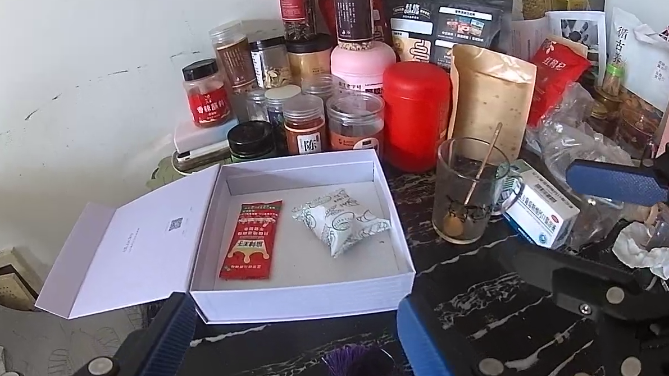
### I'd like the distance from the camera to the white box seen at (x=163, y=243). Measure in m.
Approximately 0.403 m.

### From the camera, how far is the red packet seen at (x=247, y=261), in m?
Estimated at 0.416 m.

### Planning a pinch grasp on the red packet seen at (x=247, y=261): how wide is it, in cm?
Best guess: 5.6 cm.

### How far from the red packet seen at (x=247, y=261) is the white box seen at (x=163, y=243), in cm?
That's roughly 10.8 cm.

